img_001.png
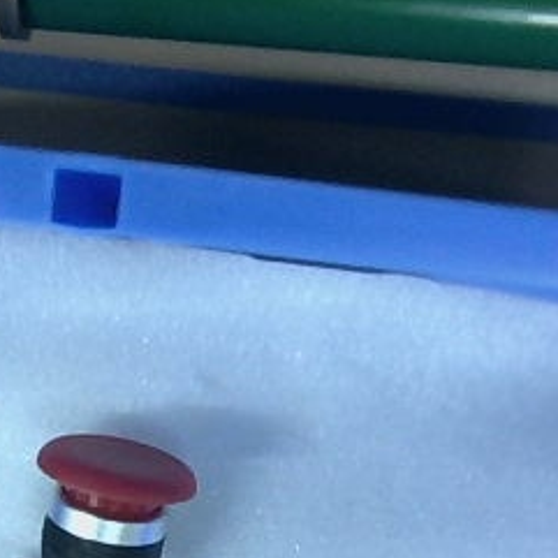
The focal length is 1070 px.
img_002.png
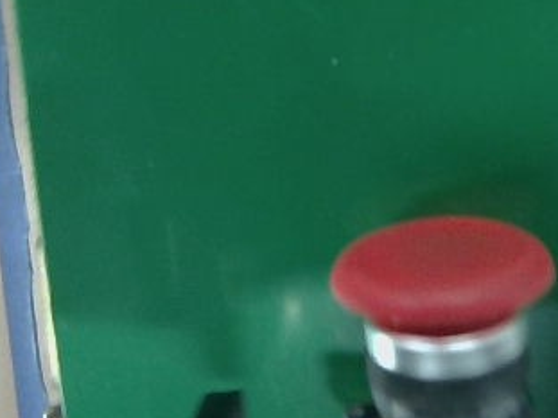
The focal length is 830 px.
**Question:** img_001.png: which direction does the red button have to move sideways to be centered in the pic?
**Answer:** right

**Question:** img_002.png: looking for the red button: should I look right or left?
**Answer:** right

